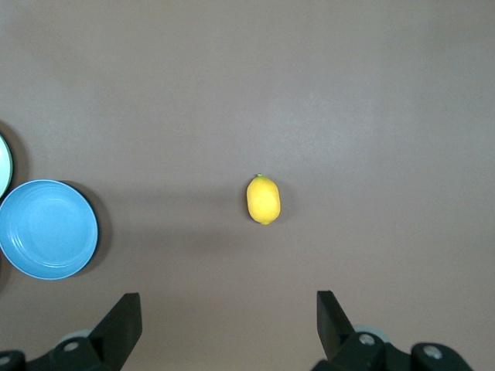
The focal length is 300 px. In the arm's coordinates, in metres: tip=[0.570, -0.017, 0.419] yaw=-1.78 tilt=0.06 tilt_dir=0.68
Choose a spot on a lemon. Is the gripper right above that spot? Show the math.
Lemon: at (264, 197)
Where the gripper would land: (251, 202)
Gap right in the picture ~ 0.023 m
Gap up in the picture ~ 0.011 m
Picture right, in the arm's axes = (cos(yaw), sin(yaw)) = (cos(-1.78), sin(-1.78)) = (-0.208, -0.978)
Picture up, in the arm's axes = (-sin(yaw), cos(yaw)) = (0.978, -0.208)
Move = gap right * picture right + gap up * picture up = 0.023 * (-0.208, -0.978) + 0.011 * (0.978, -0.208) = (0.006, -0.025) m
New position = tip + move = (0.570, -0.017) + (0.006, -0.025) = (0.576, -0.042) m
Length of the move = sqrt(0.006**2 + (-0.025)**2) = 0.026 m
Lined up (within 0.02 m)? 0.026 >= 0.02, so no
